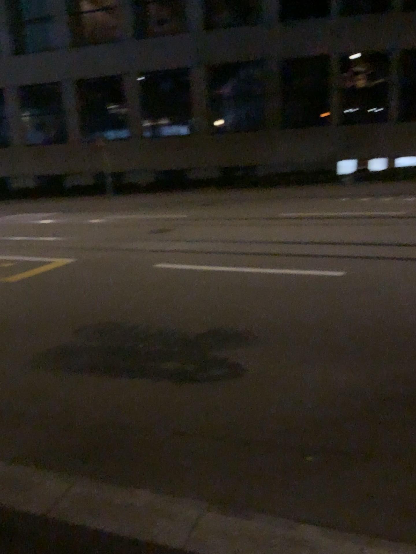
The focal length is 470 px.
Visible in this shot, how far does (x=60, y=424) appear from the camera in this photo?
125 inches

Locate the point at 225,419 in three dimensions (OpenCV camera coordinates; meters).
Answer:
(0.12, 0.99, 3.08)

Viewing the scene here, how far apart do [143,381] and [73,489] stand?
1.31 meters

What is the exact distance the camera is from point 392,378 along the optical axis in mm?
3389

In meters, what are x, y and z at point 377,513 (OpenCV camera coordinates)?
(0.81, 1.15, 2.21)

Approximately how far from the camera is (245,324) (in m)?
4.68

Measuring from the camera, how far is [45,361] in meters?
4.18

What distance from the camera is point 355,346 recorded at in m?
3.99

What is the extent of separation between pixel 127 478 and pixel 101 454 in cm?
31

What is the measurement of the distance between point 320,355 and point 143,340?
1.69 meters

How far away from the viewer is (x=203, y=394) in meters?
3.43

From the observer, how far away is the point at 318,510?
2.24 meters

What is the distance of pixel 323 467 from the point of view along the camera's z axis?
2559 mm

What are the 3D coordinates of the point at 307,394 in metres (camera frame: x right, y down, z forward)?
(0.72, 0.88, 3.31)

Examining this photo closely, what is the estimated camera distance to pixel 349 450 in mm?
2684

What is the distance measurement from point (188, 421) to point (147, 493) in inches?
29.2

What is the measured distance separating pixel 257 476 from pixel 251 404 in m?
0.74
